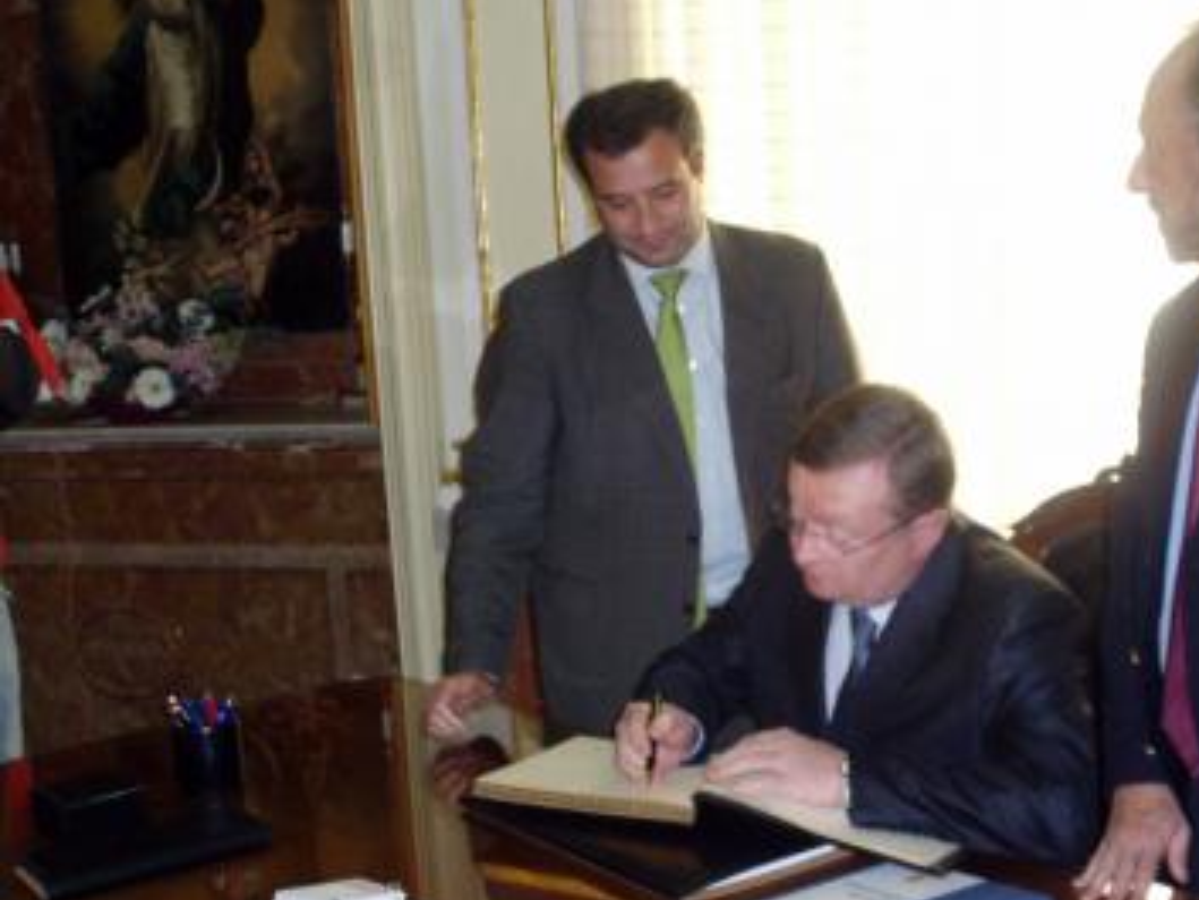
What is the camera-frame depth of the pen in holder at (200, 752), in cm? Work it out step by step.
Edges: (205, 692), (205, 797)
True size across the view ≈ 14.1 cm
Size in the image = 797 − 692 = 105 px
Focal length ≈ 1830 px
Distance from the camera = focal length × true size / size in the image = 1830 × 14.1 / 105 = 245.7 cm
